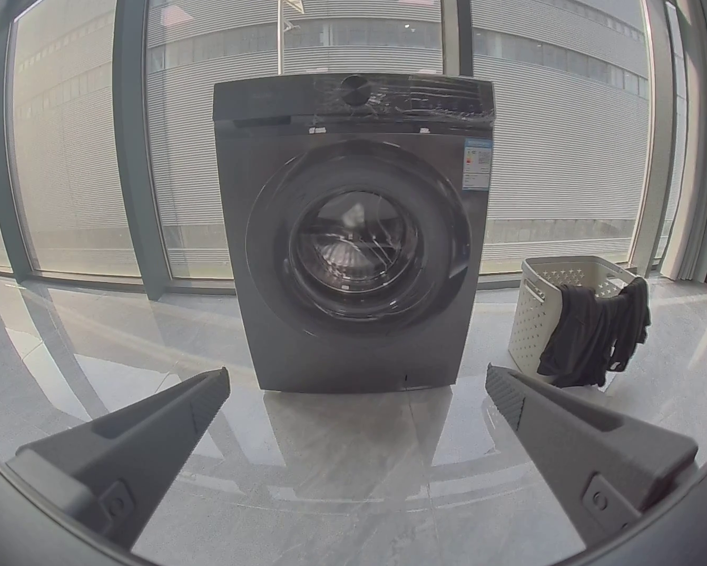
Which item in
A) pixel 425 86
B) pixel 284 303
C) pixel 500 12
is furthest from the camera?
pixel 500 12

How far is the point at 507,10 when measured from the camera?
0.748m

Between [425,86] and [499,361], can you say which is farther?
[499,361]

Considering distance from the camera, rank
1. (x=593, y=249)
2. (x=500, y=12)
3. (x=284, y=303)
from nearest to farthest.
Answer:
(x=284, y=303) → (x=500, y=12) → (x=593, y=249)

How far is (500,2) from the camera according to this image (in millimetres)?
730

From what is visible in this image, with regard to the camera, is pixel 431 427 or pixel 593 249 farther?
pixel 593 249

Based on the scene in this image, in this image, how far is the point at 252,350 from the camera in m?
0.720

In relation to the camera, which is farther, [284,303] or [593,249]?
[593,249]

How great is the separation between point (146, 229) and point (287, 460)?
1.199 m

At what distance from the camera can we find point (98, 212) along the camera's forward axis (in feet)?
3.795

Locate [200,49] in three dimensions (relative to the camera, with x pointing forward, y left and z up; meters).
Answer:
(0.835, 0.694, 1.007)

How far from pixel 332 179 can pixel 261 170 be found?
0.147 meters

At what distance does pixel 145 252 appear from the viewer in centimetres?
113.6

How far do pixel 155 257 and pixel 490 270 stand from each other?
1750 mm

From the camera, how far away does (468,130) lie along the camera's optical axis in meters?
0.468

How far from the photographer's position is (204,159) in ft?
3.539

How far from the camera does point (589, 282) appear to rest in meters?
0.831

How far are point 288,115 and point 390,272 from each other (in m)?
0.399

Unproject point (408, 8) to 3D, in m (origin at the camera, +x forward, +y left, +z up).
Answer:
(0.781, -0.241, 1.133)

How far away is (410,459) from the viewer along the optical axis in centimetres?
62.5

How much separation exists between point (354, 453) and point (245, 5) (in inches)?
65.69

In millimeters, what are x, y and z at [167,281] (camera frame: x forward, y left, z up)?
(1325, 1006, -24)

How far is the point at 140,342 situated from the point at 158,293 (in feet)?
1.278
